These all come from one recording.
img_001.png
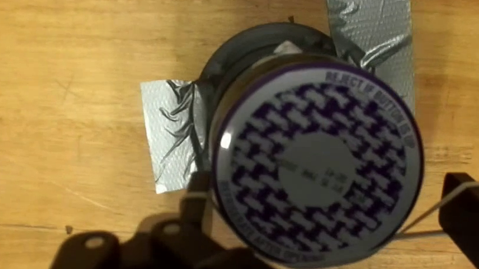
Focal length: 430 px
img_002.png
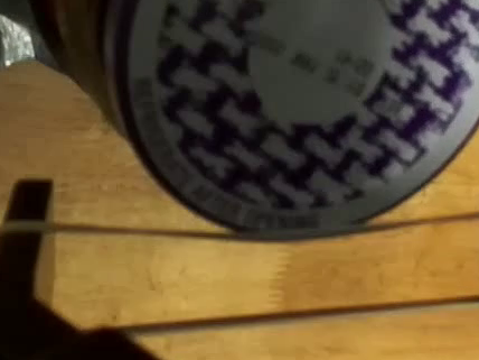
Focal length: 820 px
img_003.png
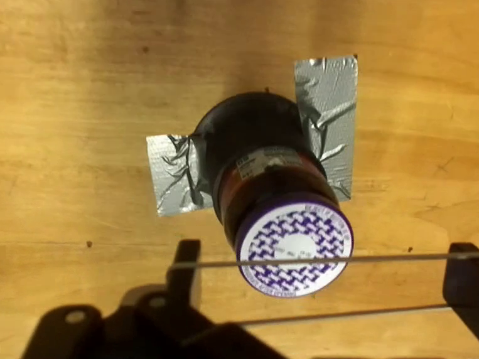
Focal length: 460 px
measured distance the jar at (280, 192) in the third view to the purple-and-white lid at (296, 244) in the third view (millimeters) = 30
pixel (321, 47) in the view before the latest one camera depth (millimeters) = 126
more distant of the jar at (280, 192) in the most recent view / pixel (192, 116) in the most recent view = pixel (192, 116) in the most recent view
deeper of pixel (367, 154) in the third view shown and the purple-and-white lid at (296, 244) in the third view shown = pixel (367, 154) in the third view shown
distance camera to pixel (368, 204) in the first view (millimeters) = 132
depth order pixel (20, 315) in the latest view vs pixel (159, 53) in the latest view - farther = pixel (20, 315) in the latest view
